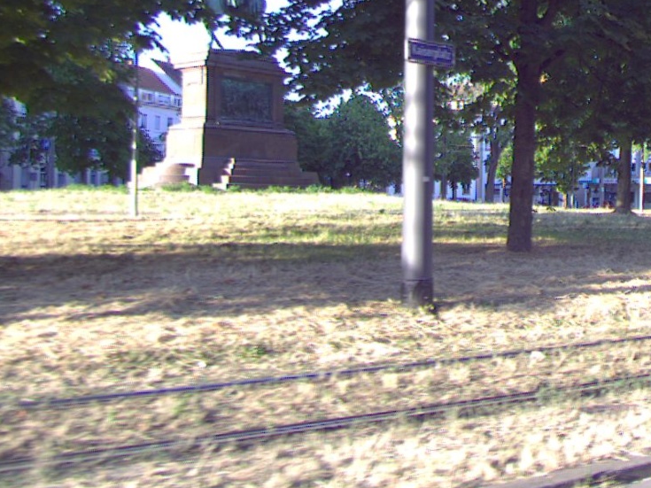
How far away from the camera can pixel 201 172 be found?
37.3 meters

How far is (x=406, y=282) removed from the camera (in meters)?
10.0

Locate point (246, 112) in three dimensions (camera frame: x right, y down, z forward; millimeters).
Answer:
(-3333, -5615, 40188)

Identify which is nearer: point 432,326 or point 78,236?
point 432,326

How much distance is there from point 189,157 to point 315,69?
86.4 ft

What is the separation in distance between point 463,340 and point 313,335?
1505 millimetres

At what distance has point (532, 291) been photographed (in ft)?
35.9

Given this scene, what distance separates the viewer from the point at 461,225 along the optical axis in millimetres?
19742

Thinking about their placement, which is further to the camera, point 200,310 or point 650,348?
point 200,310

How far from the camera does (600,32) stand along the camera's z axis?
517 inches

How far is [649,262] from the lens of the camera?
43.3 feet

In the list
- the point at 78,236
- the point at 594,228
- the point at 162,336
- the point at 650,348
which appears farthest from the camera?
the point at 594,228

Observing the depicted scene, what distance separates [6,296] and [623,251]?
9.74 metres

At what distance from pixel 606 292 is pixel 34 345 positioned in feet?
21.6

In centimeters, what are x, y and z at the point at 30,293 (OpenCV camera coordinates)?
(-307, 49, 1044)

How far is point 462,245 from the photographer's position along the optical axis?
51.5ft

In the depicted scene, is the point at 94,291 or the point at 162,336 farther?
the point at 94,291

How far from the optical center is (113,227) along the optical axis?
57.3 feet

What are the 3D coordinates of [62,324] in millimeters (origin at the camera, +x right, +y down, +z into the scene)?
(-2325, 691, 8831)

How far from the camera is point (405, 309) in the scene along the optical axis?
984cm

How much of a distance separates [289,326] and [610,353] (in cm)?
317

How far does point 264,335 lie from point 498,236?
997 centimetres

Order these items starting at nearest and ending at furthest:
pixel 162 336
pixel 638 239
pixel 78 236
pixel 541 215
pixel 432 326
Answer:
pixel 162 336, pixel 432 326, pixel 78 236, pixel 638 239, pixel 541 215
